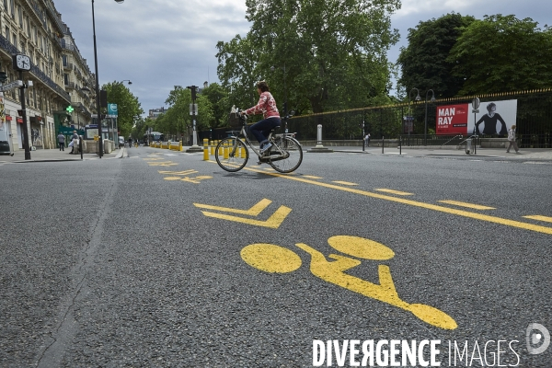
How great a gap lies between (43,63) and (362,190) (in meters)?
53.9

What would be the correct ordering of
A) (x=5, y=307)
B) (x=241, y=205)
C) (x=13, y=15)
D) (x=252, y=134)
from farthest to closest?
(x=13, y=15), (x=252, y=134), (x=241, y=205), (x=5, y=307)

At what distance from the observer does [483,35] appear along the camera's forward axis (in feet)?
121

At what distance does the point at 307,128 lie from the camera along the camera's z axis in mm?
36156

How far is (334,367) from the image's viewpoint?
1.51 meters

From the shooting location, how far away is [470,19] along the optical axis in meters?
44.1

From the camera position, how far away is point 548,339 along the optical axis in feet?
5.42

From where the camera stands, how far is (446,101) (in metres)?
24.6

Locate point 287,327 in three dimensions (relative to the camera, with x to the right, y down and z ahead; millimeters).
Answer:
(49, 614, 1785)

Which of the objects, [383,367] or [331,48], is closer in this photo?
[383,367]

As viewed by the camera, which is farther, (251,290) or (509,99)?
(509,99)

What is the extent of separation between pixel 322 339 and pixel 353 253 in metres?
1.22

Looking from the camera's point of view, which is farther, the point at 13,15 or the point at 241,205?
the point at 13,15

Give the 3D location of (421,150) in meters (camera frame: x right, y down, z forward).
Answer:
(8.71, -2.01, 25.02)

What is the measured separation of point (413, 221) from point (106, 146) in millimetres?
26974

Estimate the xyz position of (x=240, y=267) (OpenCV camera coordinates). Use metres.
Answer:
(-0.22, 0.51, 2.59)

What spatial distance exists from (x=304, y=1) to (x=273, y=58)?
564 cm

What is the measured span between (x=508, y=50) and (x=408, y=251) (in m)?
40.7

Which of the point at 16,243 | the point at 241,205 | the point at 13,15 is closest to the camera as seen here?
the point at 16,243

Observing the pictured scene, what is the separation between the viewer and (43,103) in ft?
153

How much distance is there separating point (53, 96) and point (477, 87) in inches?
1916

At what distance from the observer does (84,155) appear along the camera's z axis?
25734 mm

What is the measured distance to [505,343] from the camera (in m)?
1.64
